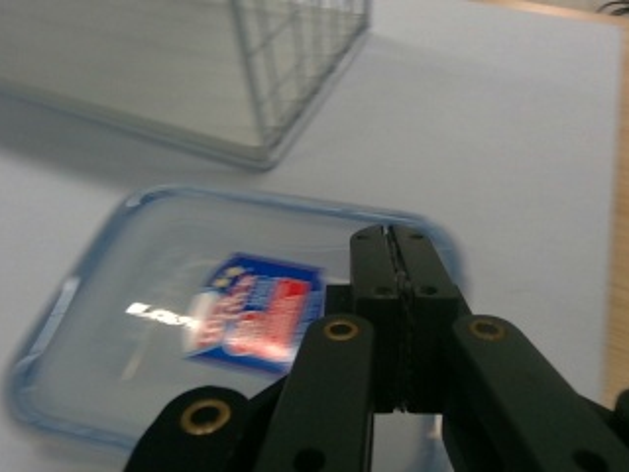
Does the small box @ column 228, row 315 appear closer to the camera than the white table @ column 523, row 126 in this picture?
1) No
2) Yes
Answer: 2) Yes
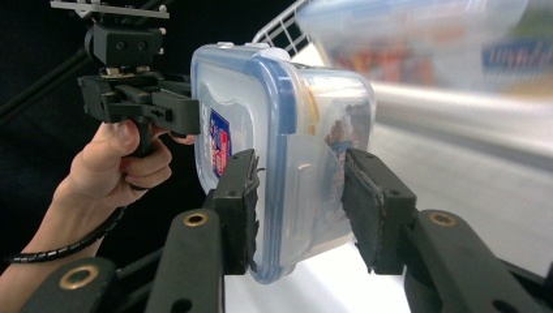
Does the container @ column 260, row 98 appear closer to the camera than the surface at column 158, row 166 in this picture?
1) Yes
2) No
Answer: 1) Yes
